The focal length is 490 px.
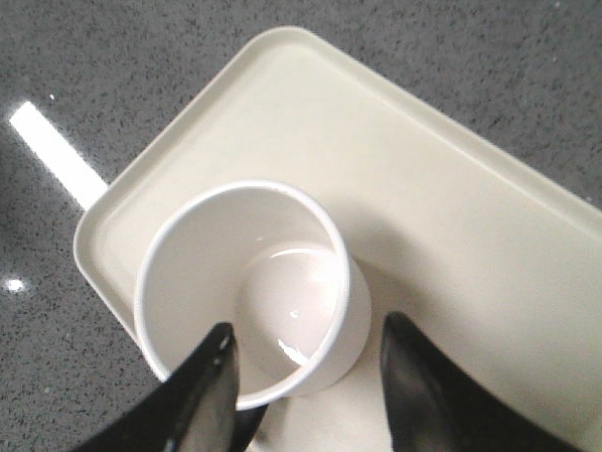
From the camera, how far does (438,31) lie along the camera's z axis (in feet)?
1.052

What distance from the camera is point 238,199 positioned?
0.231 metres

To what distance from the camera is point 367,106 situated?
315 mm

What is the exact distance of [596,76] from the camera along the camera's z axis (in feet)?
0.924

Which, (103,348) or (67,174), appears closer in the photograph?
(103,348)

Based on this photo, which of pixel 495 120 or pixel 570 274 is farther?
pixel 495 120

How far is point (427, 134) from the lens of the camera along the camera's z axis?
0.971 feet

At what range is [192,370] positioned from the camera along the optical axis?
0.090 m

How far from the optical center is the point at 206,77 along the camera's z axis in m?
0.365

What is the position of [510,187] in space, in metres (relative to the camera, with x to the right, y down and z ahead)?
(0.115, -0.021, 0.271)

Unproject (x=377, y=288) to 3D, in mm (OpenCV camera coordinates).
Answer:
(42, 35, 277)

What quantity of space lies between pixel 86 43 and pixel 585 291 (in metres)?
0.403

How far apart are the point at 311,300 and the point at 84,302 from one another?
0.516 ft

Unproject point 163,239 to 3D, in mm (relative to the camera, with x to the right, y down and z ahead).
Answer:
(-61, 6, 223)

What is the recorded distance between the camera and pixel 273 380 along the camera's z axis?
0.895 ft

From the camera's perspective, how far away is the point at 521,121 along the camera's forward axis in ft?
0.934

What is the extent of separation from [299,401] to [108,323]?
138 millimetres

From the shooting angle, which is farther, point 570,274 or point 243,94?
point 243,94

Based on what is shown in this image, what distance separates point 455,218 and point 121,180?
0.220m

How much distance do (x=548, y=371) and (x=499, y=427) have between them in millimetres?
195

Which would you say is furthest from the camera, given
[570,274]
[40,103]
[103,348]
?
[40,103]

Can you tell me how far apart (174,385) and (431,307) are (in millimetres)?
201

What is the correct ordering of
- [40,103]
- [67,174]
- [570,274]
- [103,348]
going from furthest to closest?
1. [40,103]
2. [67,174]
3. [103,348]
4. [570,274]
